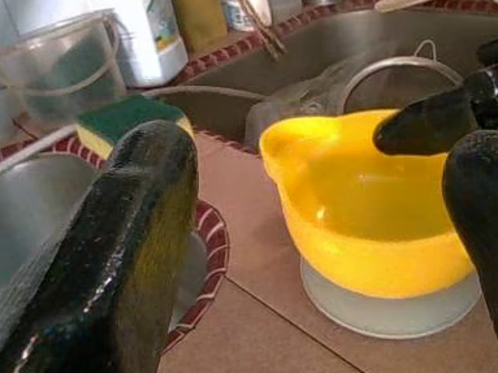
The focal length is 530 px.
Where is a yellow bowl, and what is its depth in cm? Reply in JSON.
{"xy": [366, 211], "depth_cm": 28.0}
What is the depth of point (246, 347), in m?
0.255
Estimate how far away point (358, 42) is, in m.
0.794
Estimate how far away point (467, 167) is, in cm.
9.6
